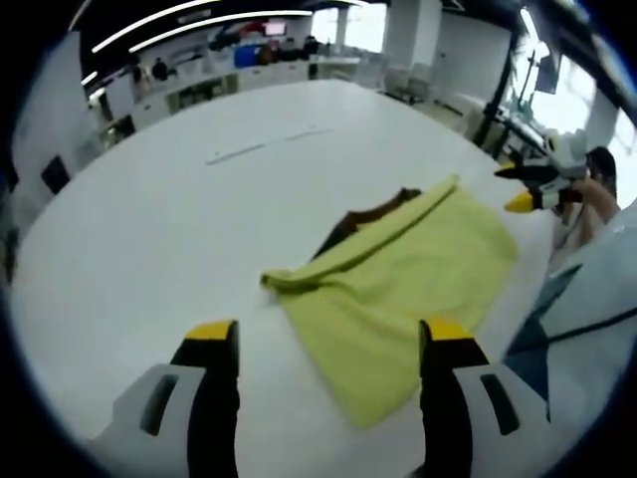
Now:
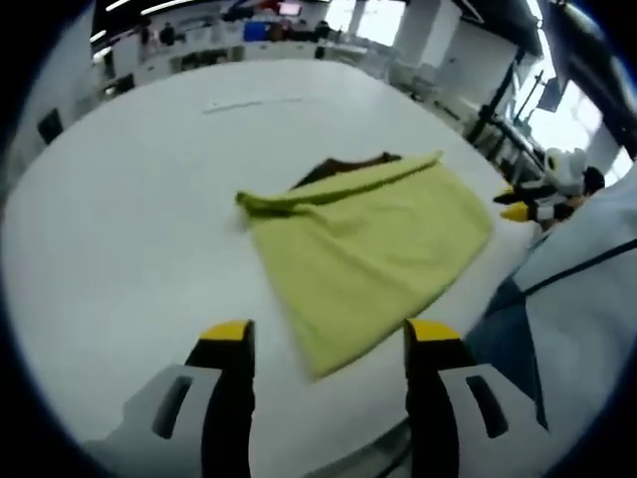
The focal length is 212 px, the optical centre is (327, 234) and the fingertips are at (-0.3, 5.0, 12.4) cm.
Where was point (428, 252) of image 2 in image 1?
[456, 297]
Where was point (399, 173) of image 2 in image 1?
[421, 213]
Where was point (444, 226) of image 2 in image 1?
[470, 264]
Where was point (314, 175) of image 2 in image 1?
[335, 236]
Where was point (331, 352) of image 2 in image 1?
[370, 411]
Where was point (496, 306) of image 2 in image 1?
[524, 340]
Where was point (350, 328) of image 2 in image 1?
[387, 388]
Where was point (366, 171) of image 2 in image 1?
[388, 219]
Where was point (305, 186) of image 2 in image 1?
[328, 252]
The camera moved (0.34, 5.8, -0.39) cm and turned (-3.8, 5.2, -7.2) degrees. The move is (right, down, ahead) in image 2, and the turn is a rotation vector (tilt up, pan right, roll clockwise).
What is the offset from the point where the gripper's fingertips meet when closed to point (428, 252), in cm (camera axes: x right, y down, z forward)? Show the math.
Match in image 1: (456, 297)
Lens distortion: too large to triangulate
Depth ≈ 23.3 cm
Right of the camera ≈ 12.1 cm
Down from the camera ≈ 2.2 cm
Offset = (right, down, depth) − fingertips = (12.1, 2.2, 23.3) − (-0.3, 5.0, 12.4) = (12.4, -2.8, 10.9) cm
Between the fingers? no
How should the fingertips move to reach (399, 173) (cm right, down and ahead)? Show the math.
Match in image 1: (421, 213)
Lens distortion: too large to triangulate
Depth ≈ 29.5 cm
Right of the camera ≈ 10.8 cm
Down from the camera ≈ -9.0 cm
Offset = (right, down, depth) − fingertips = (10.8, -9.0, 29.5) − (-0.3, 5.0, 12.4) = (11.1, -14.0, 17.1) cm
Between the fingers? no
